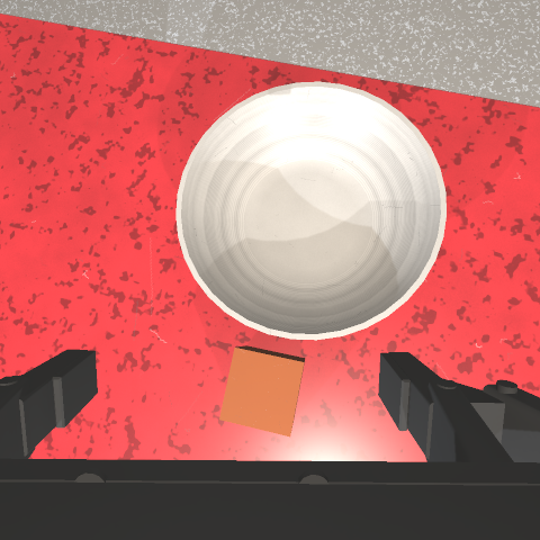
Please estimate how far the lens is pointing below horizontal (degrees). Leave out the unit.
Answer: 79
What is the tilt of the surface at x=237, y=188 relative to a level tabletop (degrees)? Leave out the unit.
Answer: 35
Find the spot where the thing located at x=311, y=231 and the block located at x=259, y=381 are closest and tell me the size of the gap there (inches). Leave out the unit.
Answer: 0.4
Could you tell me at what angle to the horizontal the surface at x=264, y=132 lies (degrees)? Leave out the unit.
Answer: 46
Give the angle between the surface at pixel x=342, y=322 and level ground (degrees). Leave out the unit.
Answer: 58
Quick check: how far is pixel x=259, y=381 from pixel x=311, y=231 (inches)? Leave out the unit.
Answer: 3.8
